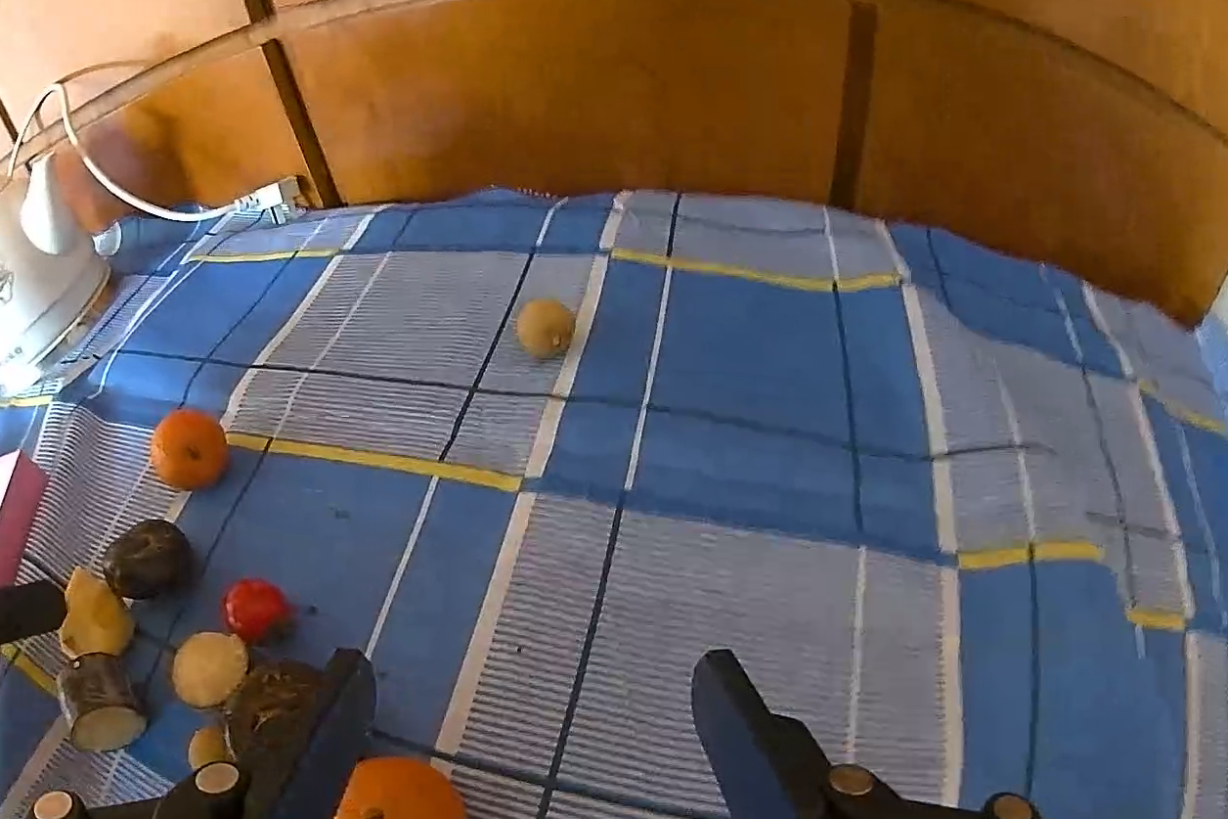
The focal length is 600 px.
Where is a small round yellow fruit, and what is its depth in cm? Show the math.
Pixel: (547, 323)
Edge pixels: (545, 298), (545, 358)
Apparent span = 358 - 298 = 60 px
True span ≈ 2.8 cm
Depth = focal length × true span / apparent span = 600 × 2.8 / 60 = 28.0 cm
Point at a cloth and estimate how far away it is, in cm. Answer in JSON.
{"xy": [997, 525], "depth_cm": 18.8}
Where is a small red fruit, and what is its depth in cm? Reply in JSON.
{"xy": [259, 610], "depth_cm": 20.5}
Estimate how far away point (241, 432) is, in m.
0.280
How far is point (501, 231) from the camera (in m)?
0.340
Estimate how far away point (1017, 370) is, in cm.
23.5
